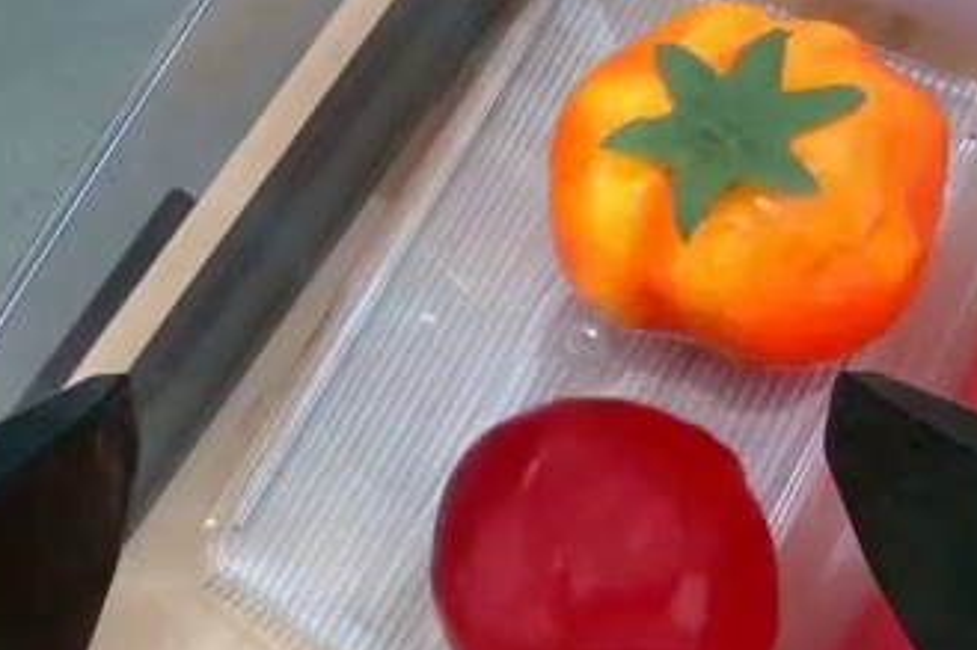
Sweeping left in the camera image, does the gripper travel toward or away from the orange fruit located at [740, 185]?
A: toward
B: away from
B: away from
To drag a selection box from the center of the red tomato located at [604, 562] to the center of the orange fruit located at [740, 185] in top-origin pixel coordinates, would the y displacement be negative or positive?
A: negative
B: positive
A: negative
